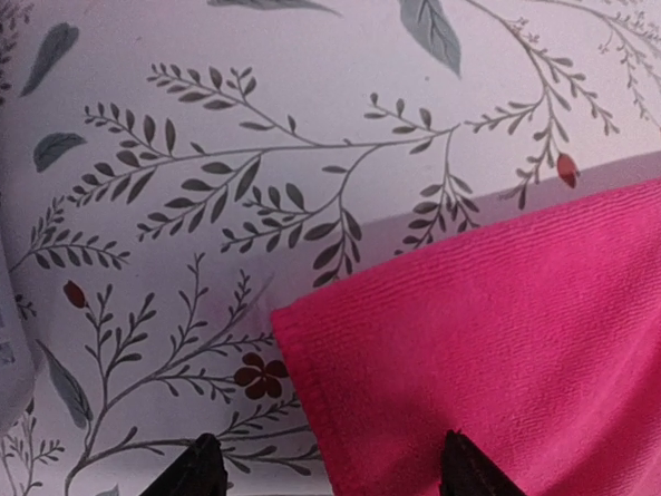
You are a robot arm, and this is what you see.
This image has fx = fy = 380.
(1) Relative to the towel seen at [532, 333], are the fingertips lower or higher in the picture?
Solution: lower
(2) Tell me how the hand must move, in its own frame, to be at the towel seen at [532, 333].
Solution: right by 5.2 centimetres / up by 3.2 centimetres / forward by 1.0 centimetres
